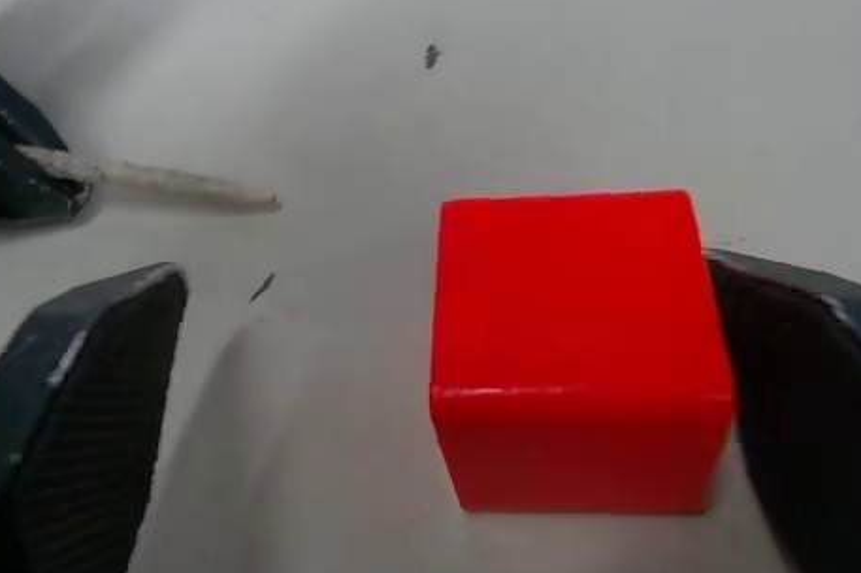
- How broad is the red block located at (577, 347)?
- 1.2 inches
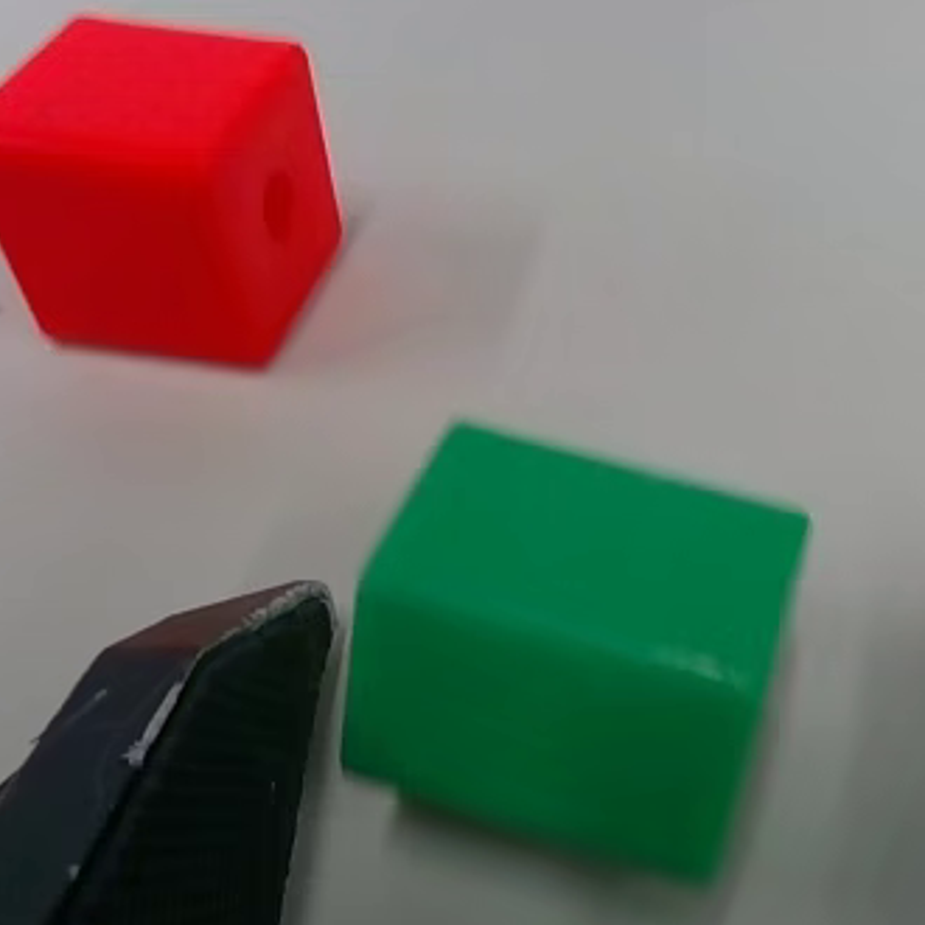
- How broad is the green block located at (576, 676)?
- 1.2 inches
